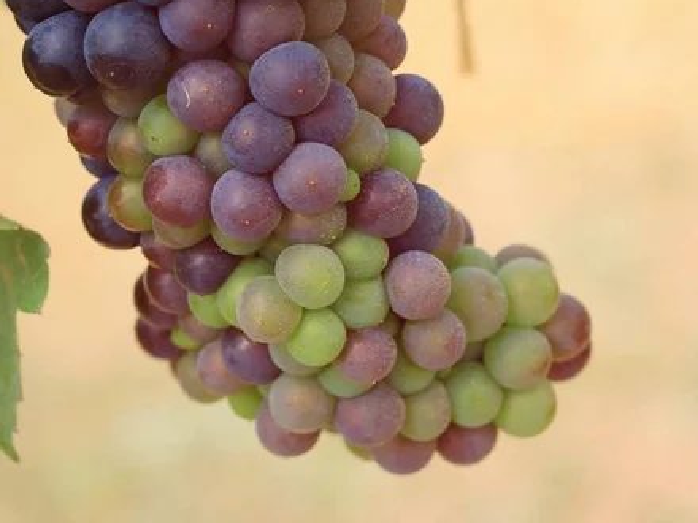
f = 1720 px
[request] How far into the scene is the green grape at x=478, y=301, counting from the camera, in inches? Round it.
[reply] 13 inches
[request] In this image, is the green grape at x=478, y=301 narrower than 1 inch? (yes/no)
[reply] Yes
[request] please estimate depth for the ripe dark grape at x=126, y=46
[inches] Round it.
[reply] 12 inches
